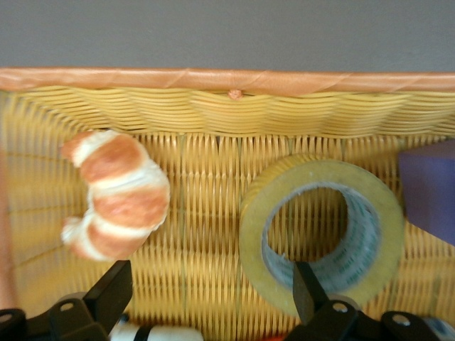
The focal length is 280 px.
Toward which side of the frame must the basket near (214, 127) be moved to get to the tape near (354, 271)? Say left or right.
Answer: right
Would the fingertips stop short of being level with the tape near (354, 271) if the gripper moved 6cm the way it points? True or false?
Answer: false
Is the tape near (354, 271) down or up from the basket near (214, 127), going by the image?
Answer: down
